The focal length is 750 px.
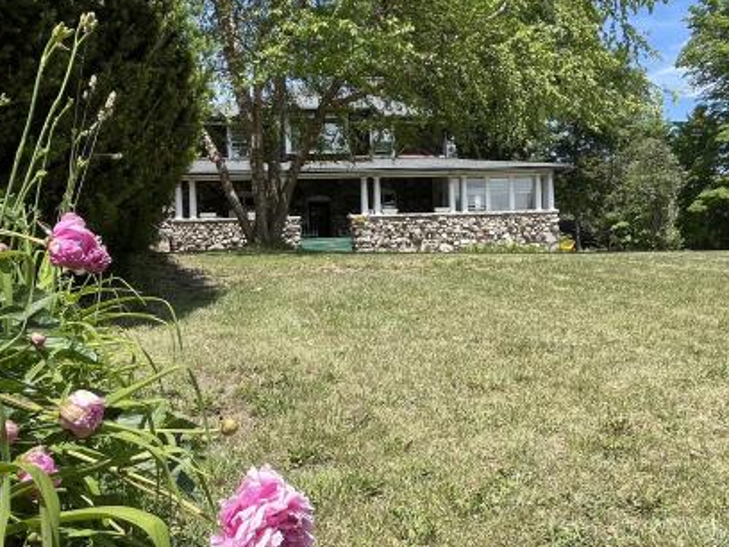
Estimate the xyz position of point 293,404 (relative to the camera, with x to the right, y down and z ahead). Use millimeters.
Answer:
(-296, 559, 3150)

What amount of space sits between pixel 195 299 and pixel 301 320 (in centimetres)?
149

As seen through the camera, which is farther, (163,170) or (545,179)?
(545,179)

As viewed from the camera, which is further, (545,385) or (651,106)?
(651,106)

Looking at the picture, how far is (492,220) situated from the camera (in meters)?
23.1

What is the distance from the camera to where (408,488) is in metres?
2.30

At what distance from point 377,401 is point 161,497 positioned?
158 cm

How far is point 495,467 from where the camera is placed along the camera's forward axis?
8.08 ft

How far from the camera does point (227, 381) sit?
11.5ft

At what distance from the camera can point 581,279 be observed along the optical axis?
24.1 feet

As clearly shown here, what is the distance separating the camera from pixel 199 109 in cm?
663

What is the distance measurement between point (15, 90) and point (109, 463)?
357 cm

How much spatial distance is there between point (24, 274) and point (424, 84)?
14.1m

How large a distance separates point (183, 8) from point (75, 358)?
4.70 m

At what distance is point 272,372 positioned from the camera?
368 cm

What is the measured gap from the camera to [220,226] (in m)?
22.2

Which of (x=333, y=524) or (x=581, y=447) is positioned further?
(x=581, y=447)

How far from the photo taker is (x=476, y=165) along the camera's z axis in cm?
2402

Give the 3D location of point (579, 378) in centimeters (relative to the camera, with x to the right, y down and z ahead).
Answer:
(102, 50, 352)

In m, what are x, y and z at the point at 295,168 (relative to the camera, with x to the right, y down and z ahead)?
(-1.48, -2.23, 16.57)

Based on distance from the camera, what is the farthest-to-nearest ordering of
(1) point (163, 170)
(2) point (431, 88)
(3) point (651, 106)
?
1. (3) point (651, 106)
2. (2) point (431, 88)
3. (1) point (163, 170)

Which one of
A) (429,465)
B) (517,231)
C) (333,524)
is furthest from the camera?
(517,231)

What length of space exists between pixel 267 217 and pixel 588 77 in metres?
7.27
